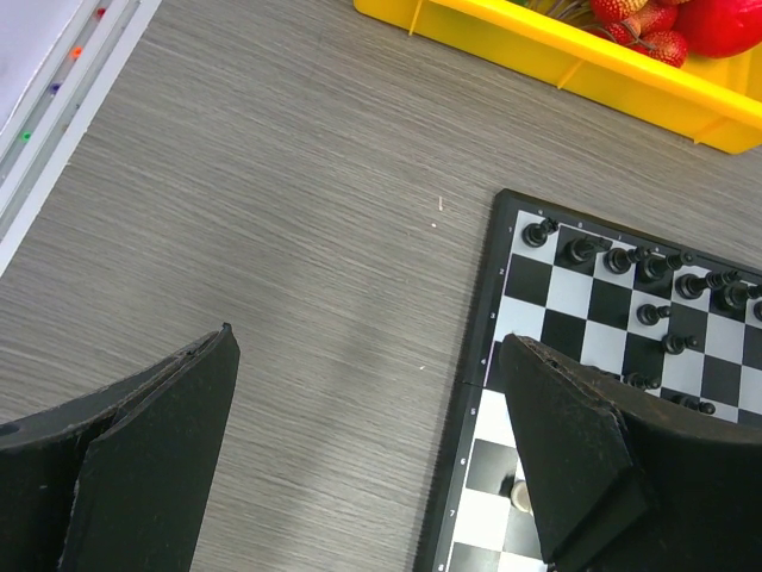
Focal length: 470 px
If the gripper was sweeping leftward in the camera view to line up with the square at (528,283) and stopped now, which describes its error, stopped short or overshot?
Overshot

A stop to keep the square from being shoved away by the gripper should go on which side of the square, right or left, in the camera's view?
Right

